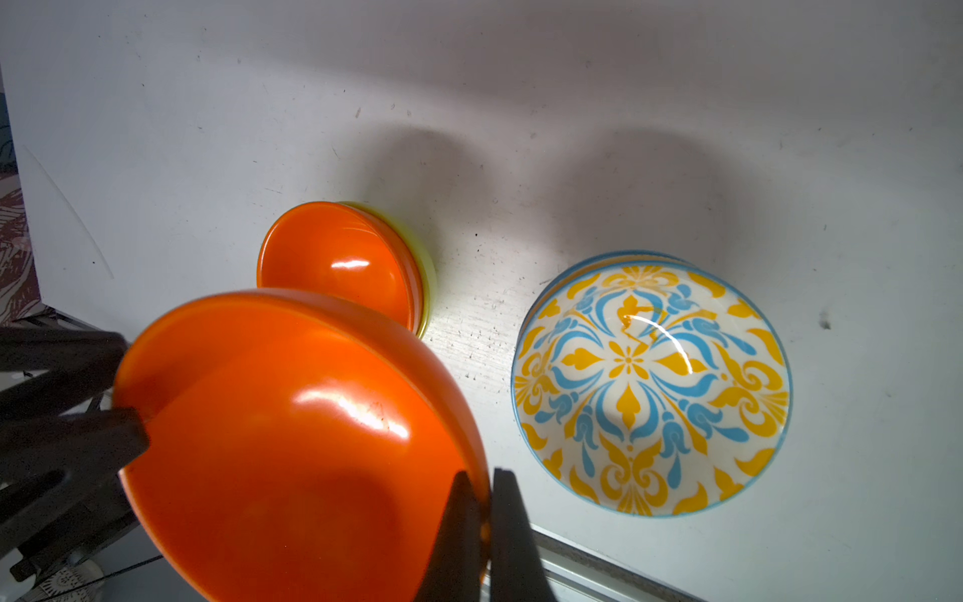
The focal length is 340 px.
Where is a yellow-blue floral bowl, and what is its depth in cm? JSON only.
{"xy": [651, 381], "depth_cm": 19.9}
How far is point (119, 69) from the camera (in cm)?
31.1
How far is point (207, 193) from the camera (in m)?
0.316
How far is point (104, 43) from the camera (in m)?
0.308
